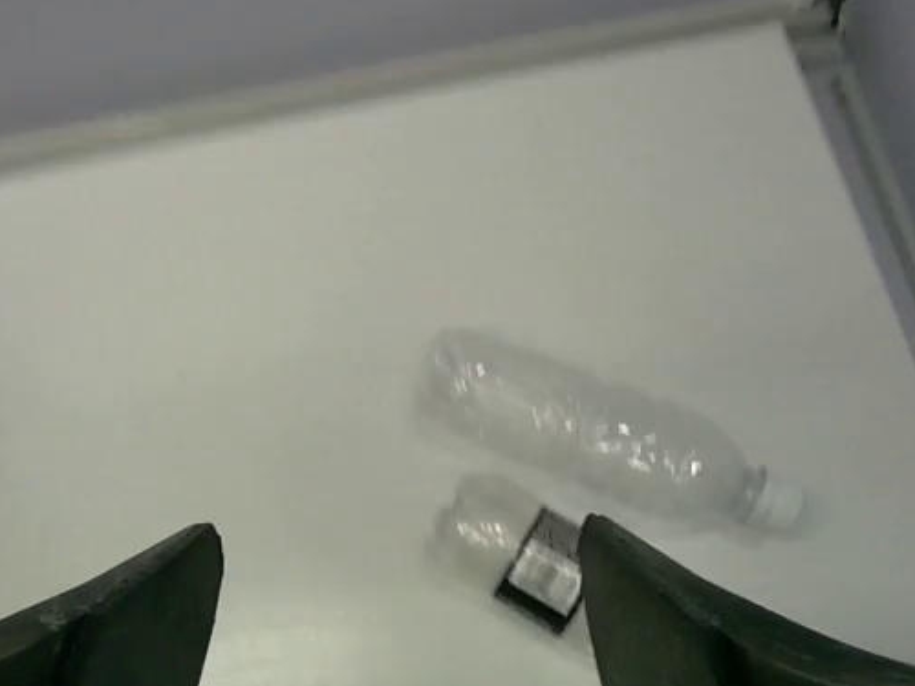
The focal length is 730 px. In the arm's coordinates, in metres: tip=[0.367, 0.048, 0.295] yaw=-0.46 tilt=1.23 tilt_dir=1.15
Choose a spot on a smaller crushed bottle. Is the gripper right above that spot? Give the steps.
Smaller crushed bottle: at (513, 546)
Spot straight below the gripper: (476, 644)
Error right in the image ≈ 0.024 m
Error up in the image ≈ 0.042 m
Image right, in the arm's axes = (cos(yaw), sin(yaw)) = (cos(-0.46), sin(-0.46)) = (0.896, -0.444)
Image up, in the arm's axes = (-sin(yaw), cos(yaw)) = (0.444, 0.896)
Move = error right × image right + error up × image up = 0.024 × (0.896, -0.444) + 0.042 × (0.444, 0.896) = (0.040, 0.027) m
Target = tip + move = (0.367, 0.048) + (0.040, 0.027) = (0.407, 0.075) m
Distance to move = √(0.040² + 0.027²) = 0.048 m
Lined up (within 0.02 m)? 0.048 ≥ 0.02, so no
